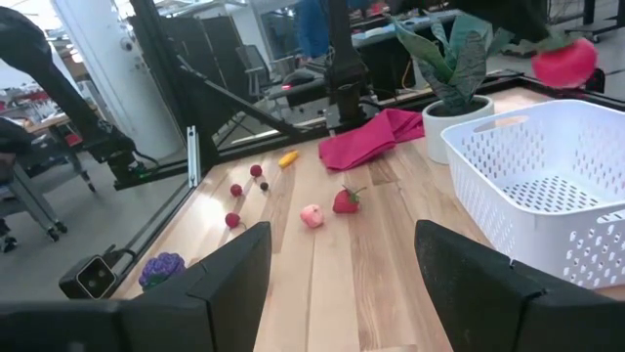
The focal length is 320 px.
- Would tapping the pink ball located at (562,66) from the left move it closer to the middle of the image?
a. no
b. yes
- a
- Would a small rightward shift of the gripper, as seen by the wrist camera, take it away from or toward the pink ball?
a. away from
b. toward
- b
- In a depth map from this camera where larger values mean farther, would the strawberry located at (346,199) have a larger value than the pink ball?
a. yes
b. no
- a
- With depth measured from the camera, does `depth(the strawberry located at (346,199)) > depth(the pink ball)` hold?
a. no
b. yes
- b
